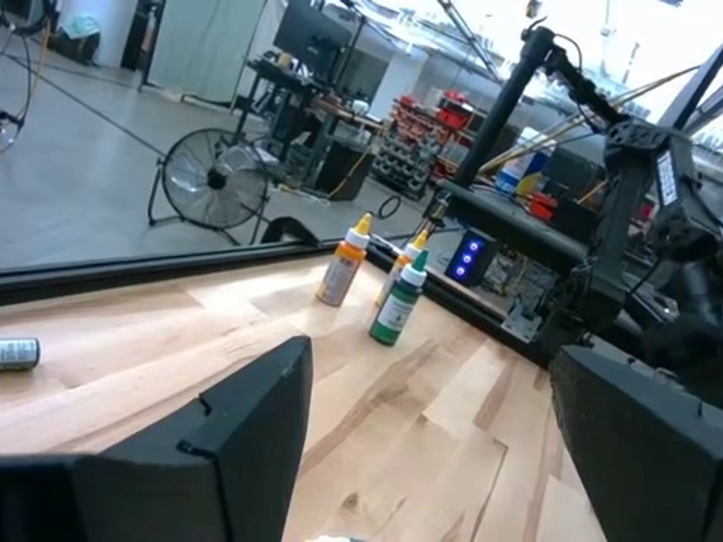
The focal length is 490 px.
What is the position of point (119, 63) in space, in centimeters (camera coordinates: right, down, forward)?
(-211.9, -182.2, 442.3)

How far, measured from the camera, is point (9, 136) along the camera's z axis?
268.3cm

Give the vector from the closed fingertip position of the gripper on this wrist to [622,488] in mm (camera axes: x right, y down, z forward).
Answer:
(26, 16, -31)

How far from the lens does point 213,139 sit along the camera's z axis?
2381 millimetres

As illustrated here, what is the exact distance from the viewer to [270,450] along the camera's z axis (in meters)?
0.08

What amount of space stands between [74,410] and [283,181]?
337.7cm

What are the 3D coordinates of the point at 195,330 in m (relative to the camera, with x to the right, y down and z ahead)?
(-0.146, 0.052, 0.438)

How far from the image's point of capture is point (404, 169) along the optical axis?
4.26m

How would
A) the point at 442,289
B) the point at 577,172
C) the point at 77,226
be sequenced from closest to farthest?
the point at 442,289
the point at 77,226
the point at 577,172

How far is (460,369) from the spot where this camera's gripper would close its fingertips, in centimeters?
51.0

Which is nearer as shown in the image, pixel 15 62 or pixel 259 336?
pixel 259 336

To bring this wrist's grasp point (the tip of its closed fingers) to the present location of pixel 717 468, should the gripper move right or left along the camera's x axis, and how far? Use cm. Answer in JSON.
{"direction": "right", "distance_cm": 2.8}

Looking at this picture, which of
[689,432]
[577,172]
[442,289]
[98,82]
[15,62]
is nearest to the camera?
[689,432]

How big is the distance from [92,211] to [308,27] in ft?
6.23

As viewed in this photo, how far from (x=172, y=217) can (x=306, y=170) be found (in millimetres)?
1271

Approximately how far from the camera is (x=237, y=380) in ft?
0.27

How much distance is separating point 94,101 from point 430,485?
163.13 inches

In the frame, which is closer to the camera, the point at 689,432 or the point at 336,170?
the point at 689,432

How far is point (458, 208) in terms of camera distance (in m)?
1.05

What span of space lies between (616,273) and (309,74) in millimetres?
3136

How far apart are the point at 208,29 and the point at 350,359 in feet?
14.42

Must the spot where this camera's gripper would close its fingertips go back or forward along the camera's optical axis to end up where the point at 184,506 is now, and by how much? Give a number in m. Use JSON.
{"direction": "back", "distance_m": 0.059}

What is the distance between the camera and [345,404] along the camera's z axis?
0.43 metres

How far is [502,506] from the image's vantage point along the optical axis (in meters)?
0.38

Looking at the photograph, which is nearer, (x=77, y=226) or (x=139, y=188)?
(x=77, y=226)

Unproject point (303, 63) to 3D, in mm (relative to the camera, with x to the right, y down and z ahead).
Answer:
(-391, -1417, 3375)

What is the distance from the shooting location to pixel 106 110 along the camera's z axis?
3.63 metres
